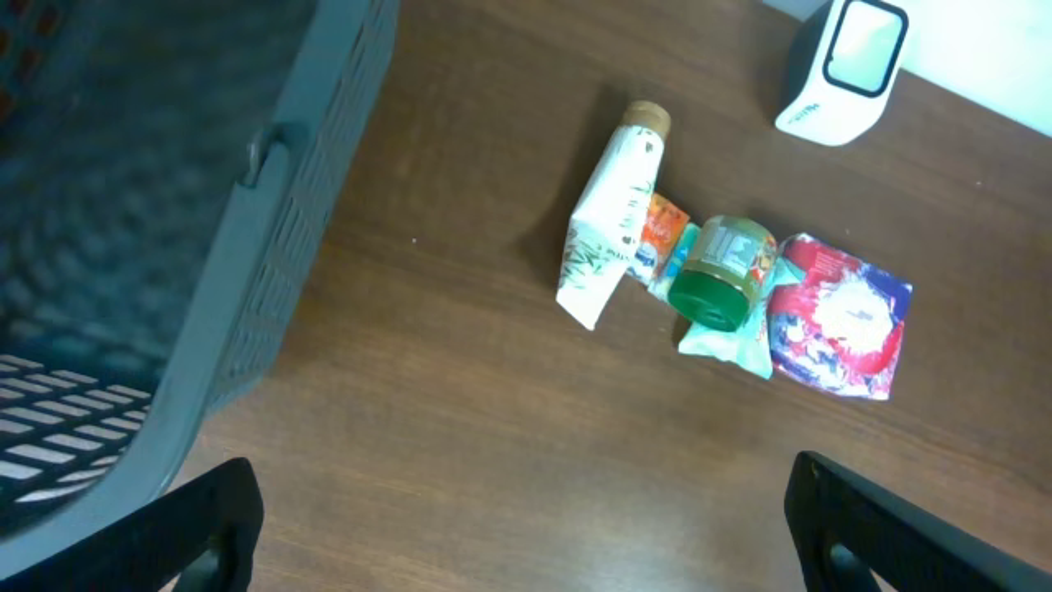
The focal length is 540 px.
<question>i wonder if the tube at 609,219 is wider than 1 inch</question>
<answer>Yes</answer>
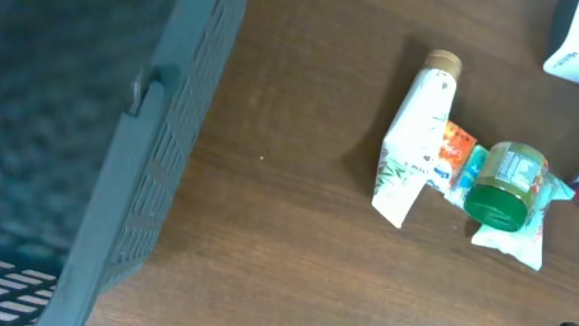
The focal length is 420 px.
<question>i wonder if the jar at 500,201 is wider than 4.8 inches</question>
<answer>No</answer>
